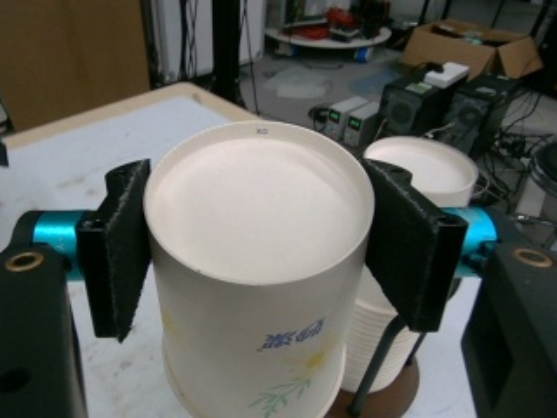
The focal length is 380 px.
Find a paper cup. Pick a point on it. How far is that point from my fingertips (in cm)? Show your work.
Where the fingertips would meet: pixel (254, 230), depth ~ 11.2 cm
Paper cup: pixel (258, 192), depth ~ 9.6 cm
Forward = object depth - fingertip depth = 9.6 - 11.2 = -1.6 cm
Right of the fingertips ~ 0.0 cm
Down from the fingertips ~ -1.1 cm
Straight-line distance = sqrt(forward**2 + right**2 + down**2) = sqrt((-1.6)**2 + 0.0**2 + (-1.1)**2) = 1.9 cm
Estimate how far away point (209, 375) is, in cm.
10.1
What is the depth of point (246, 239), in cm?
8.6
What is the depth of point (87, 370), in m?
0.30
